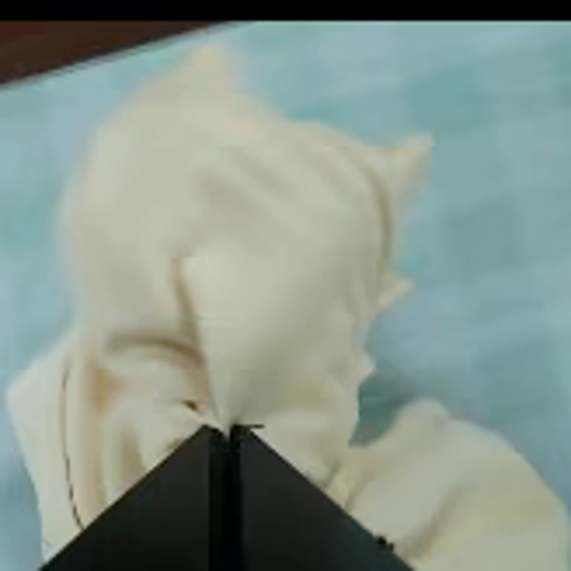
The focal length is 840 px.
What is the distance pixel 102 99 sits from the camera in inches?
18.20

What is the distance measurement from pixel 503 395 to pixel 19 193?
27.8 cm

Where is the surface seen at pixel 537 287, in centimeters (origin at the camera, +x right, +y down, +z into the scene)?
(12.9, 0.1, 43.6)

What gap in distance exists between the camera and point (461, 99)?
0.454m

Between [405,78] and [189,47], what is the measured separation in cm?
12.0

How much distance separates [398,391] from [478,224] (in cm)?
9.7

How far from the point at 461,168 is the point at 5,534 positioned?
0.305 meters

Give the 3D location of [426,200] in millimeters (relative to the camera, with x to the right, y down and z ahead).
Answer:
(74, -45, 446)

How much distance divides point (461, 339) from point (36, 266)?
228 millimetres

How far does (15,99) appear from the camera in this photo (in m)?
0.465

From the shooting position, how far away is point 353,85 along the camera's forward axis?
0.457 metres

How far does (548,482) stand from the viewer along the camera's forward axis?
42.0 cm

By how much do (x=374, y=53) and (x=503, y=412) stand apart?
202 mm

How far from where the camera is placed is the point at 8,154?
459mm

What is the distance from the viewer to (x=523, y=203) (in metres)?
0.444

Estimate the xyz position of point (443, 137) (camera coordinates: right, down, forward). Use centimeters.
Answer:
(8.3, -7.8, 45.1)

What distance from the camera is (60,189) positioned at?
455mm

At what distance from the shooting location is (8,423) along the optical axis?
0.428 meters
